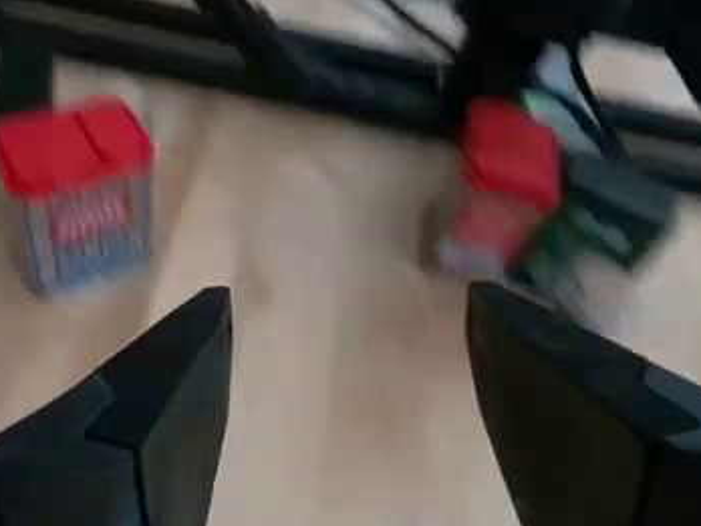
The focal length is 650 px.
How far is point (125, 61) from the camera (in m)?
0.447
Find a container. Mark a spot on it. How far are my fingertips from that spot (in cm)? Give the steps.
Where the fingertips would meet: at (344, 313), depth ≈ 10.9 cm
Container: at (69, 152), depth ≈ 28.2 cm
Ahead = object depth - fingertip depth = 28.2 - 10.9 = 17.3 cm
Right of the fingertips ≈ -10.2 cm
Down from the fingertips ≈ -4.0 cm
Distance = sqrt(ahead^2 + right^2 + down^2) = sqrt(17.3^2 + (-10.2)^2 + (-4.0)^2) = 20.5 cm
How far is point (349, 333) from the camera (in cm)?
33.6
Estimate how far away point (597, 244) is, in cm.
32.7
